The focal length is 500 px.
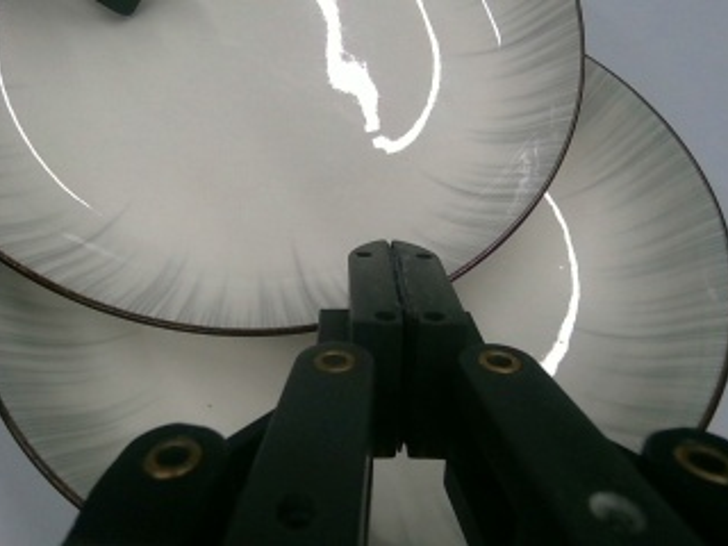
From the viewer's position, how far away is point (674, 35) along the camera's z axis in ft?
0.750

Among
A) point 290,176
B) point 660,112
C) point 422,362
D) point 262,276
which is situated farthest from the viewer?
point 660,112

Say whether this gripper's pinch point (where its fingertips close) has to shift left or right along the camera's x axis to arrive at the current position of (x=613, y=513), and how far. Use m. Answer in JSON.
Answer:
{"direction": "right", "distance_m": 0.018}

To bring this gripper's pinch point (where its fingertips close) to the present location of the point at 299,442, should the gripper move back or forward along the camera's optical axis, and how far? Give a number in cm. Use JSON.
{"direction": "back", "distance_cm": 5.6}

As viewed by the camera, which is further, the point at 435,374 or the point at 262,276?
the point at 262,276

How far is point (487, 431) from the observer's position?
63 mm

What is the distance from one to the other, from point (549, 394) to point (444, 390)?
0.70 inches

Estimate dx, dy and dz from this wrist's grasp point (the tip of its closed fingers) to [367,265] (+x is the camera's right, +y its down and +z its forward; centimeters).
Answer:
(-0.5, -0.8, -1.5)

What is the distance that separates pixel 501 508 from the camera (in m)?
0.066

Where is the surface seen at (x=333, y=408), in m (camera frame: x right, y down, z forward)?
(-0.004, 0.017, 0.062)

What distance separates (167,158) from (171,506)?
133mm

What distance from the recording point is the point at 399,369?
0.262ft

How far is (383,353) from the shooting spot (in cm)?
7.9

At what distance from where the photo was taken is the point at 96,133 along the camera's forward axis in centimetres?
15.4

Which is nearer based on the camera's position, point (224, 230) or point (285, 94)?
point (224, 230)

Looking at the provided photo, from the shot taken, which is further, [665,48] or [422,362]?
[665,48]

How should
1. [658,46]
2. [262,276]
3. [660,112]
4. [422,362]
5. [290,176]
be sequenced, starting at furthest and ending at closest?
1. [658,46]
2. [660,112]
3. [290,176]
4. [262,276]
5. [422,362]

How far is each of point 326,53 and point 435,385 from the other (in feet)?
0.454

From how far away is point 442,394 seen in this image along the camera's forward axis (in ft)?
0.258

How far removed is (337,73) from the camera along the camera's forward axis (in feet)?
0.573

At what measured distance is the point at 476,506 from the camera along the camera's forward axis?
2.73 inches

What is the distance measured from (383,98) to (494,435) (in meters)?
0.140

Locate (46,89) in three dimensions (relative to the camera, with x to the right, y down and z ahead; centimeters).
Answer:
(-9.9, -5.7, 15.0)

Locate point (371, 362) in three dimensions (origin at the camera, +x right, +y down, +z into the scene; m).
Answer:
(0.001, 0.013, 0.071)

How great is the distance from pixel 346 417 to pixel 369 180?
4.50 inches

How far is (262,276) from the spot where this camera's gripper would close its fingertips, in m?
0.045

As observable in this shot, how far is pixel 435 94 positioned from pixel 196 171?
0.086m
